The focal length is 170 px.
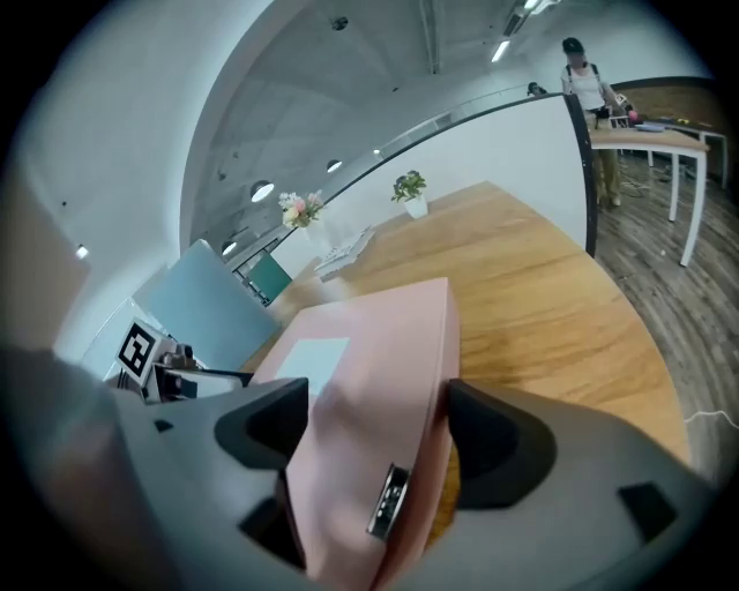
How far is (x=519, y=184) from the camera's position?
49.0 centimetres

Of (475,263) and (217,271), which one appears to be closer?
(475,263)

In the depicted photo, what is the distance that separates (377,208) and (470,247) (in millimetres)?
583

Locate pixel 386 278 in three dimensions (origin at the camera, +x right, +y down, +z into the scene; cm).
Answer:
(1.7, -2.9, 34.2)

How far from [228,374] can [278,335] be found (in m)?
0.297

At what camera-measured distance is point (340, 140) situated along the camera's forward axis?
14.354 feet

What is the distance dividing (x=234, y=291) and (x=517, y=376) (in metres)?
0.557

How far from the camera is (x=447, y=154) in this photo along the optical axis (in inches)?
20.25

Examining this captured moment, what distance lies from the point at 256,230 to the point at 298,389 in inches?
276.28

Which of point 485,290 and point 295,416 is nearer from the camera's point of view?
point 295,416

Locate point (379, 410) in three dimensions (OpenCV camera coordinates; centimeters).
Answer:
(0.1, 6.1, 8.0)

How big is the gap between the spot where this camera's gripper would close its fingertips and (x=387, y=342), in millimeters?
25

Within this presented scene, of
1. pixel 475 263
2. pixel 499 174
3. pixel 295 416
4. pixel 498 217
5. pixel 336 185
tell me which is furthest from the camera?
pixel 336 185

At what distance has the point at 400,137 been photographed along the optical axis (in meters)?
4.264

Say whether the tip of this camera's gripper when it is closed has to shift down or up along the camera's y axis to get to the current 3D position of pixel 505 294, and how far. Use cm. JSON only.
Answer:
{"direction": "up", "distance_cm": 5.1}

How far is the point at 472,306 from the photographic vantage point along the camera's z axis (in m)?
0.186

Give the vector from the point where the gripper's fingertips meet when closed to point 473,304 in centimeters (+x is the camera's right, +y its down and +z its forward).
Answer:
(11.9, -4.0, 8.1)

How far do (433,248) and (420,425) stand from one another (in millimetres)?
325

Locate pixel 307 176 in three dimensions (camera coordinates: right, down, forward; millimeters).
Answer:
(-2480, -4158, 5231)

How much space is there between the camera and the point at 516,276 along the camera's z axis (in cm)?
17.9

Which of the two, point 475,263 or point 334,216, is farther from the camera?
point 334,216

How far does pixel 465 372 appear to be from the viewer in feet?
0.453

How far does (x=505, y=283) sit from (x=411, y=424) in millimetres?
193

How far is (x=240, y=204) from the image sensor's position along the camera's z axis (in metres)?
4.020

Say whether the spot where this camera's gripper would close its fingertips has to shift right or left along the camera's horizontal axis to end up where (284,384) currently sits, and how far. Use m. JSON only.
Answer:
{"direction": "left", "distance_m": 0.036}

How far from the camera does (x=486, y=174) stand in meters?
0.516

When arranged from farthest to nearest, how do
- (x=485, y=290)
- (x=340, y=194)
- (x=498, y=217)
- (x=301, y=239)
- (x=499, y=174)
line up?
1. (x=301, y=239)
2. (x=340, y=194)
3. (x=499, y=174)
4. (x=498, y=217)
5. (x=485, y=290)
